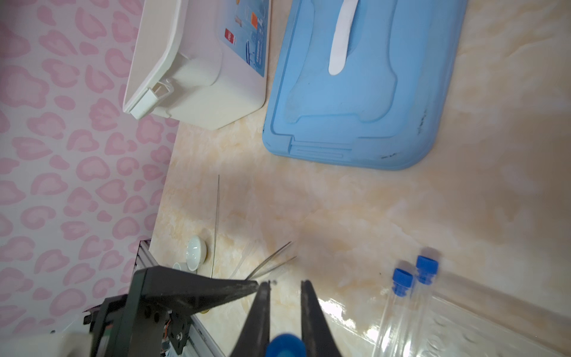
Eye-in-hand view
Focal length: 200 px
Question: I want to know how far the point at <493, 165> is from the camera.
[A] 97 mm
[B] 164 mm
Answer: B

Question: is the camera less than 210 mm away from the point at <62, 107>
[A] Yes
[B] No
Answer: B

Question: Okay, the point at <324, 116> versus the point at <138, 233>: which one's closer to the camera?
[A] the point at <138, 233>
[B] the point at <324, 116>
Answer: B

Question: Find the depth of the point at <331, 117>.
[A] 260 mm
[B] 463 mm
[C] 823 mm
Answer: A

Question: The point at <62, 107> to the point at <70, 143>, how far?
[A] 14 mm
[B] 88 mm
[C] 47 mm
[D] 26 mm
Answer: B

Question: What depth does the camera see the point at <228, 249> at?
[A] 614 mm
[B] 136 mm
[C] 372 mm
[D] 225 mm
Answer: C

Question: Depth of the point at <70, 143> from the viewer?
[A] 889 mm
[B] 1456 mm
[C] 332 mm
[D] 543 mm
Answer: D

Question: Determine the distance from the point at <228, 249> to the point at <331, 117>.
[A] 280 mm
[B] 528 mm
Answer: A

